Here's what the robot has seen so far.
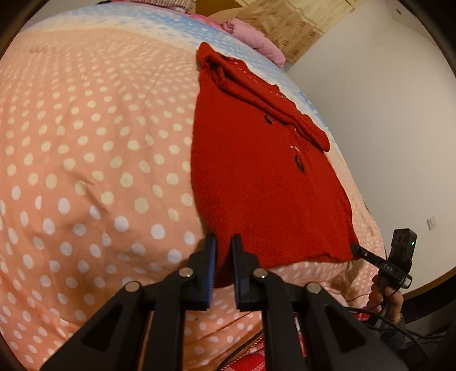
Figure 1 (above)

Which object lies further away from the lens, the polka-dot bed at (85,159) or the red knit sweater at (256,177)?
the red knit sweater
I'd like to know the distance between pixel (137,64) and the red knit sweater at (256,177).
23 cm
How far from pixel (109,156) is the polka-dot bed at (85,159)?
2 cm
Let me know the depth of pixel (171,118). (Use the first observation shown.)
15 cm
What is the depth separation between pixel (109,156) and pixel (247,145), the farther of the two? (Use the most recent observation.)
9 cm
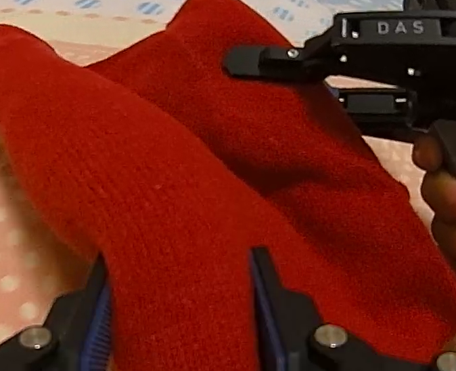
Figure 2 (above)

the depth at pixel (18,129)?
16 cm
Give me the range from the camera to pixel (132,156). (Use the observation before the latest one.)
11 cm
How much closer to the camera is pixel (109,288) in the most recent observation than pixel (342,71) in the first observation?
104 cm
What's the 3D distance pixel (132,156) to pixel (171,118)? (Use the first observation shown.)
6 cm
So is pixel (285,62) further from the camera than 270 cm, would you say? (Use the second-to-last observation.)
no
